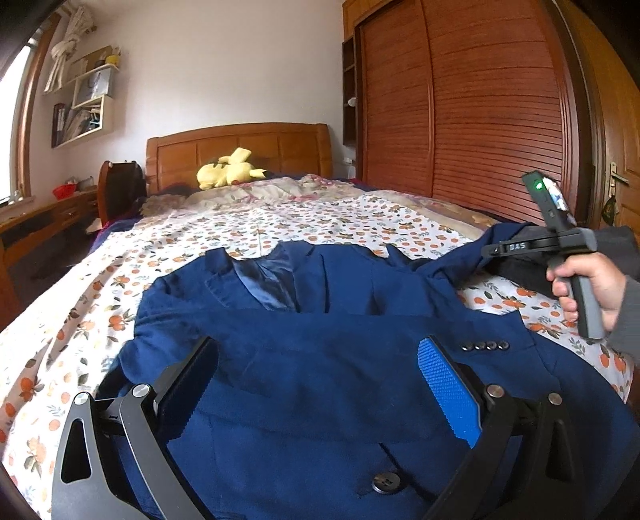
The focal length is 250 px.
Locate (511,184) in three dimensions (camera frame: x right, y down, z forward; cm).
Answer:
(72.0, -31.9, 67.5)

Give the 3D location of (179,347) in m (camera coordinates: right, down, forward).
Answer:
(-0.143, 0.080, 0.215)

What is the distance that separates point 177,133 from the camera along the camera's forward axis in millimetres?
1446

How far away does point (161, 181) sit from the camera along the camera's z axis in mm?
1475

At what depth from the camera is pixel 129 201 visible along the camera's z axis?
44.97 inches

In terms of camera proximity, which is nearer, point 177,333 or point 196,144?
point 177,333

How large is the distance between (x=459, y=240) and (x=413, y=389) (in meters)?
0.51

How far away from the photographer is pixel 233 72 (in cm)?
143.7

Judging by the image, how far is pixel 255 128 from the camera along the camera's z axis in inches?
65.01

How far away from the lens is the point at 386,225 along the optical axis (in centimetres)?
72.9

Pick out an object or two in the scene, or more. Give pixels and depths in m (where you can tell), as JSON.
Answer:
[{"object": "desk", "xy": [40, 224]}, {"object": "dark blue suit jacket", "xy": [320, 320], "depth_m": 0.285}, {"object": "wooden headboard", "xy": [242, 142], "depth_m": 1.638}, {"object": "slatted wardrobe", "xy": [480, 120], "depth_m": 0.710}, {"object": "yellow plush toy", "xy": [228, 172], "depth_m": 1.497}]

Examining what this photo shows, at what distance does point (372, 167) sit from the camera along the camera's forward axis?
1583 millimetres

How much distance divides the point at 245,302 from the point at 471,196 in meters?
0.99

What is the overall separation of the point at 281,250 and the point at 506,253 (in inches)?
15.78

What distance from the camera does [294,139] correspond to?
5.822ft

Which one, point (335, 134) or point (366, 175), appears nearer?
point (366, 175)

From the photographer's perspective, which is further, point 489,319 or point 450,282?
point 450,282

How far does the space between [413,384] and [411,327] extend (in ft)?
0.26
